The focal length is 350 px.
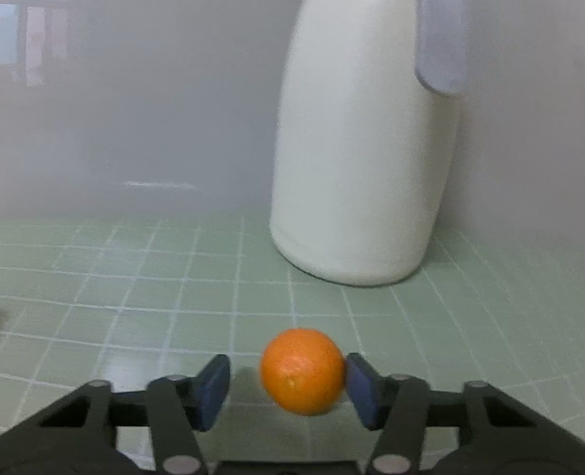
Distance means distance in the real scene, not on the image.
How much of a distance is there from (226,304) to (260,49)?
0.226 metres

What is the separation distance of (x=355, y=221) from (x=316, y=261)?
42 millimetres

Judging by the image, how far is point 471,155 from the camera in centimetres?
34.0

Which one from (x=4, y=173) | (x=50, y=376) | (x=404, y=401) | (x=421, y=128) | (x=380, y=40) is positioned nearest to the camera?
(x=404, y=401)

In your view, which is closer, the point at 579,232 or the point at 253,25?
the point at 253,25

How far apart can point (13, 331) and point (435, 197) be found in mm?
303

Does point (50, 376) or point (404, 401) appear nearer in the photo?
point (404, 401)

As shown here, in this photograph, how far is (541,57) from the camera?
0.286 meters

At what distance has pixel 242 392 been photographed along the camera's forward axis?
16.3 cm

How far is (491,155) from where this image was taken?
0.339 meters

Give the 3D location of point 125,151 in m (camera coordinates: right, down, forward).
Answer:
(-0.167, -0.091, 0.327)

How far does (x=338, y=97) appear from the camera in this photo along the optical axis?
0.659ft

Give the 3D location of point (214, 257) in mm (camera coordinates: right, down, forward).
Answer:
(-60, 15, 271)

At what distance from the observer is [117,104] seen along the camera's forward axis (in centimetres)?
30.5

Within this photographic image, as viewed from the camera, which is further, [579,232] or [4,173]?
[579,232]

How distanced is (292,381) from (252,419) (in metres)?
0.033

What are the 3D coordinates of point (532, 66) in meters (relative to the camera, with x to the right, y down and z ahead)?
(0.259, -0.196, 0.292)

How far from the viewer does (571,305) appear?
0.825ft

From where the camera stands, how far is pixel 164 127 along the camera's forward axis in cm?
32.0

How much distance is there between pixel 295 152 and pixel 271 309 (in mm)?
105

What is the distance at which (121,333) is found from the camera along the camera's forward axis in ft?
0.616

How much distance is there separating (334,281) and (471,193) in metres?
0.215

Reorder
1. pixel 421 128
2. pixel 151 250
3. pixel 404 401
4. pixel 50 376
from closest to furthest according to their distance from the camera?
1. pixel 404 401
2. pixel 50 376
3. pixel 421 128
4. pixel 151 250
